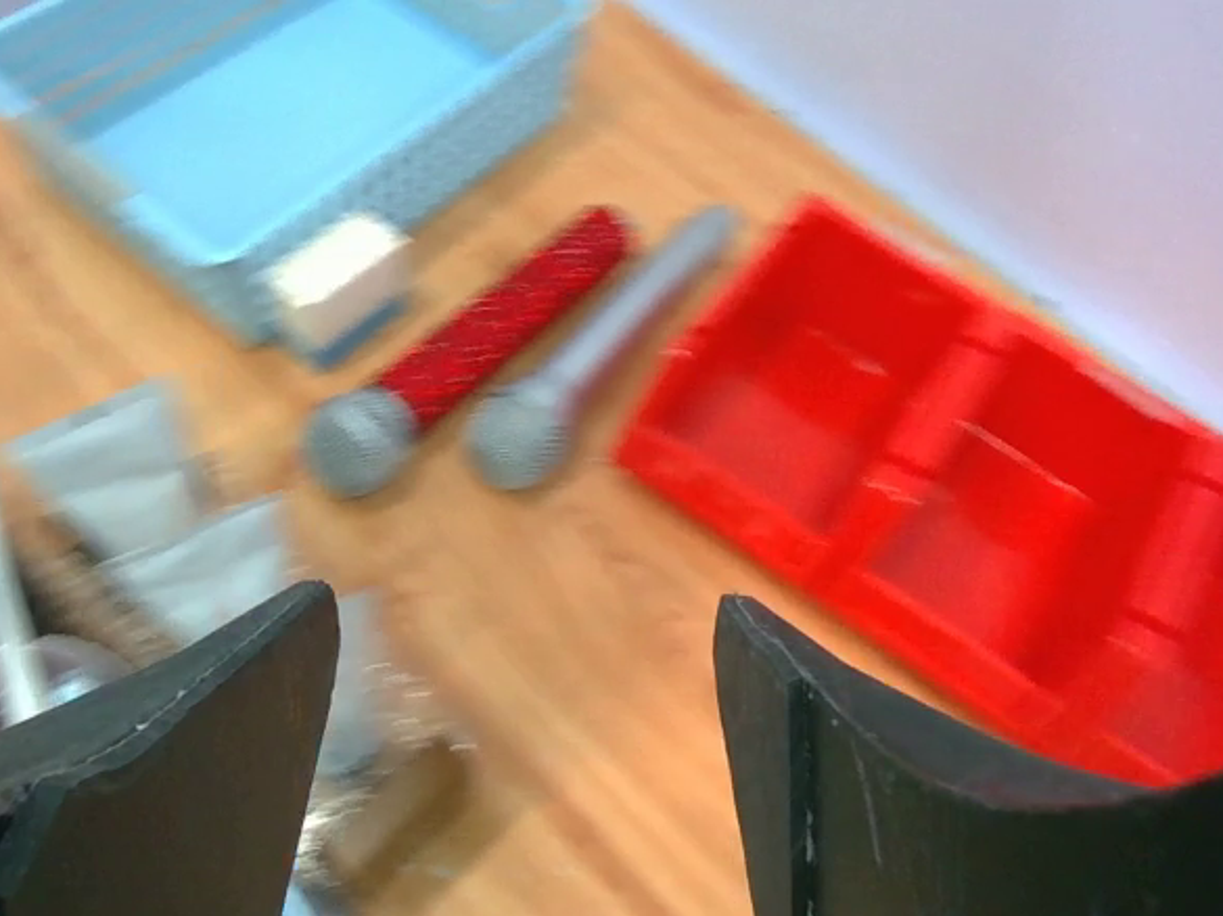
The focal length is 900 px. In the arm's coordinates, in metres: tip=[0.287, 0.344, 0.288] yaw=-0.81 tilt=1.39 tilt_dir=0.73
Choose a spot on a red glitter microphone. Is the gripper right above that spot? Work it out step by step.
Red glitter microphone: pixel (366, 427)
Spot straight below the gripper: (479, 847)
Gap right in the image: about -0.060 m
Gap up in the image: about 0.177 m
Image right, in the arm's axes = (cos(yaw), sin(yaw)) = (cos(-0.81), sin(-0.81)) = (0.689, -0.724)
Image up, in the arm's axes = (-sin(yaw), cos(yaw)) = (0.724, 0.689)
Move = gap right * image right + gap up * image up = -0.060 * (0.689, -0.724) + 0.177 * (0.724, 0.689) = (0.087, 0.165) m
Target = tip + move = (0.287, 0.344) + (0.087, 0.165) = (0.374, 0.509) m
Length of the move = sqrt(0.087^2 + 0.165^2) = 0.187 m
Lined up (within 0.02 m)? 0.187 >= 0.02, so no
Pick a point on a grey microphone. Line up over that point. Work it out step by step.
Grey microphone: pixel (519, 427)
Spot straight below the gripper: (479, 847)
Gap right in the image: about 0.011 m
Gap up in the image: about 0.186 m
Image right, in the arm's axes = (cos(yaw), sin(yaw)) = (cos(-0.81), sin(-0.81)) = (0.689, -0.724)
Image up, in the arm's axes = (-sin(yaw), cos(yaw)) = (0.724, 0.689)
Move = gap right * image right + gap up * image up = 0.011 * (0.689, -0.724) + 0.186 * (0.724, 0.689) = (0.142, 0.120) m
Target = tip + move = (0.287, 0.344) + (0.142, 0.120) = (0.429, 0.464) m
Length of the move = sqrt(0.142^2 + 0.120^2) = 0.186 m
Already lined up (within 0.02 m)? 0.186 >= 0.02, so no
